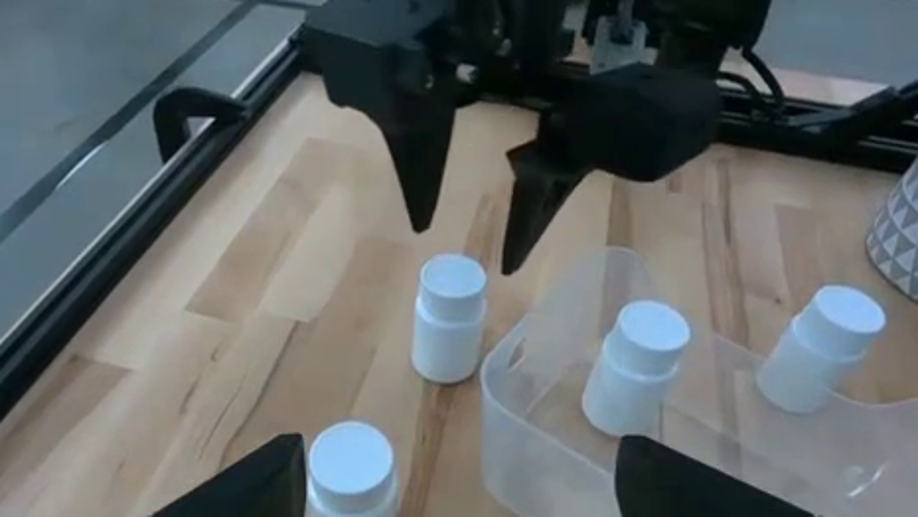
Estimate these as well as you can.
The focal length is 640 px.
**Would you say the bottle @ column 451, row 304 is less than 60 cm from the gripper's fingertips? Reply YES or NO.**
YES

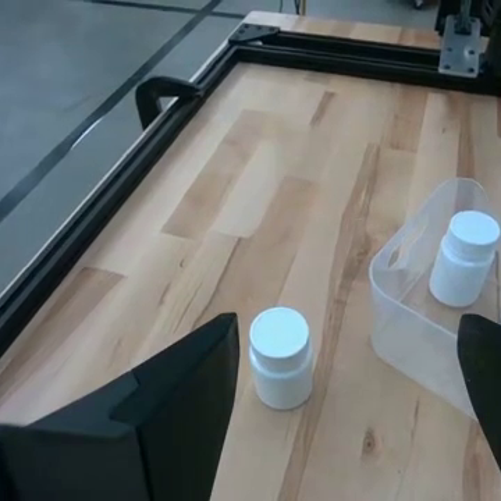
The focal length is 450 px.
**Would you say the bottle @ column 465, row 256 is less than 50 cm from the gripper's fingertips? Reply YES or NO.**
YES

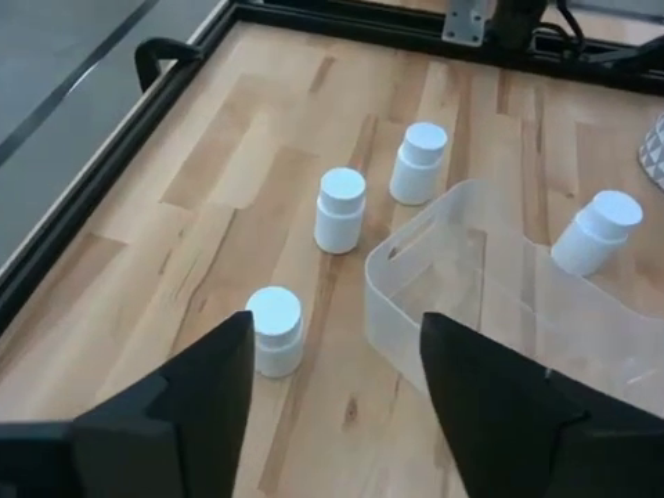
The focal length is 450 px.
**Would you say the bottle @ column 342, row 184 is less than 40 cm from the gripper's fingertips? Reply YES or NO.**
YES

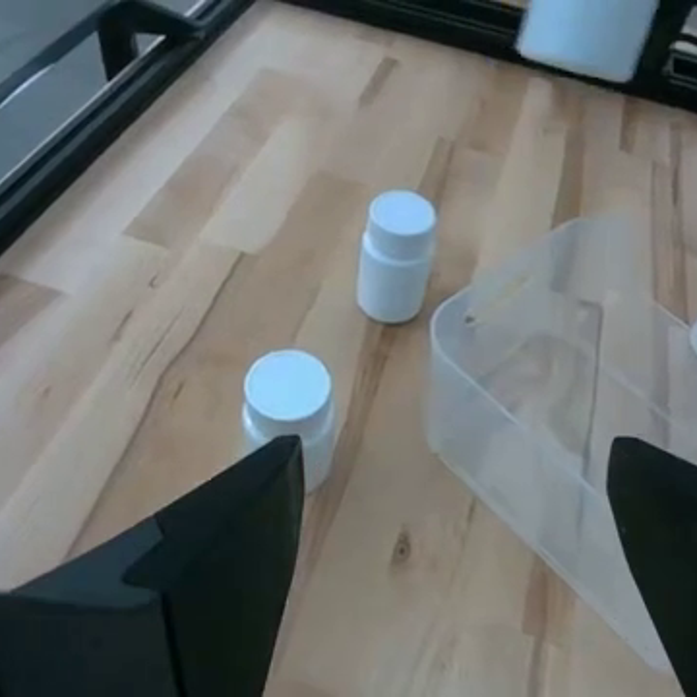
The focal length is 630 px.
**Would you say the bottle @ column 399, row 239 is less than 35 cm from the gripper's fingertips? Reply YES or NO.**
YES

